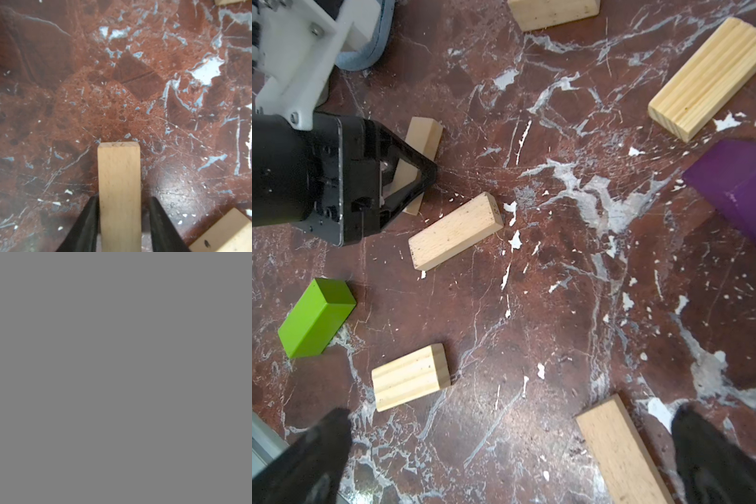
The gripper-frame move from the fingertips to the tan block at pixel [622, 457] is 6 cm to the right, 8 cm down and 4 cm forward.
